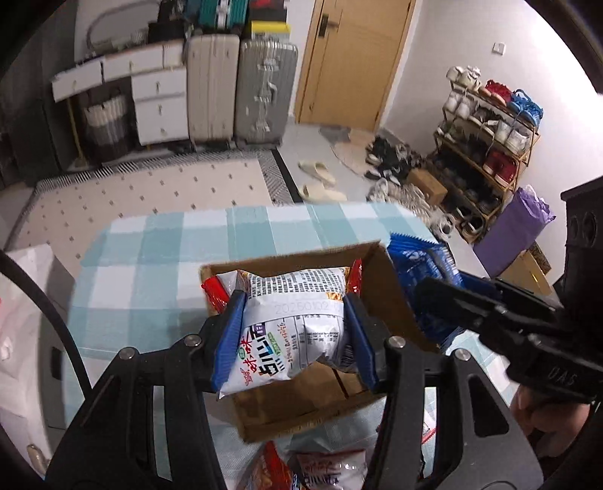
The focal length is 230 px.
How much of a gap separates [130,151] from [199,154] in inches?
24.77

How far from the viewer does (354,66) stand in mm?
1806

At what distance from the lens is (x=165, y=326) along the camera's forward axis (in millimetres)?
301

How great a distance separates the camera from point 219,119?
1.395 metres

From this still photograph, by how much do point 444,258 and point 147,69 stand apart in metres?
1.690

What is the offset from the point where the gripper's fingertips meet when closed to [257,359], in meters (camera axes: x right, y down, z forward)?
(-0.016, 0.017, -0.042)

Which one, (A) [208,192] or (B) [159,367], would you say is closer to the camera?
(B) [159,367]

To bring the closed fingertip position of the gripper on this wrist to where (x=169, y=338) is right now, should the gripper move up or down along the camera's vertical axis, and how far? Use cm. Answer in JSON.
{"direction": "down", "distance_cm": 11.6}

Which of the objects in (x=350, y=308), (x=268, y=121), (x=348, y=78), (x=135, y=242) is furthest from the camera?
(x=348, y=78)

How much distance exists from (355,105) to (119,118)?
2268mm

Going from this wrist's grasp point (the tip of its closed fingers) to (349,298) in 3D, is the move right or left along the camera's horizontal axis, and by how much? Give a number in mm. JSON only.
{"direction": "right", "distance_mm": 26}

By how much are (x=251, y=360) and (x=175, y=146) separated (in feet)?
6.453

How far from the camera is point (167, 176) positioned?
1353 millimetres

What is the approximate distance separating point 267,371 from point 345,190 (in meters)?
1.545

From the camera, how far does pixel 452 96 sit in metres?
1.240

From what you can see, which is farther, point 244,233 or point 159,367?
point 244,233

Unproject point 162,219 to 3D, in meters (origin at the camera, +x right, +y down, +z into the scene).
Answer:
(-0.286, -0.041, 0.439)

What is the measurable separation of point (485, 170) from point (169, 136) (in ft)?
7.611

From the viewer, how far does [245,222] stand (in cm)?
47.4

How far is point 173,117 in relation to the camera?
4.316 ft

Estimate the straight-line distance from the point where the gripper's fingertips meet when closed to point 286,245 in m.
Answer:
0.321

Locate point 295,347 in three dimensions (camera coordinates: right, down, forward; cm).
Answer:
(0.0, 4.7, 9.2)

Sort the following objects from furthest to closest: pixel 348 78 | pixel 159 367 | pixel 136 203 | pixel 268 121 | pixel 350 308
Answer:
pixel 348 78
pixel 268 121
pixel 136 203
pixel 350 308
pixel 159 367

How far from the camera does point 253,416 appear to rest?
23.0 centimetres

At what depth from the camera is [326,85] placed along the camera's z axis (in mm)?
1950

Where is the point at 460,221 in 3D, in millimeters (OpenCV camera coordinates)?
(1305, -135, 1507)

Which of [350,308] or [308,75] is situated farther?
[308,75]
